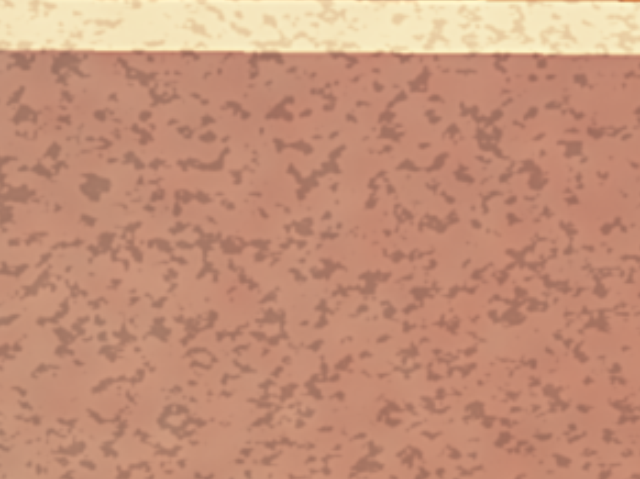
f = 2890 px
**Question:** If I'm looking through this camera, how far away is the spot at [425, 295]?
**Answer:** ~42.5 cm

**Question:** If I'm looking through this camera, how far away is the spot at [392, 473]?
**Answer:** ~44.9 cm

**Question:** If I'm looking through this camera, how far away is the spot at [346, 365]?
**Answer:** ~43.3 cm

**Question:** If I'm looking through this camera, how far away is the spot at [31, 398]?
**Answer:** ~43.1 cm

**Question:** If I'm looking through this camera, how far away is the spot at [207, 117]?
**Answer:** ~40.0 cm

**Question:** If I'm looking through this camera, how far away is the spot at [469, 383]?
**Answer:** ~43.8 cm

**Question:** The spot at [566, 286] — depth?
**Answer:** ~42.7 cm

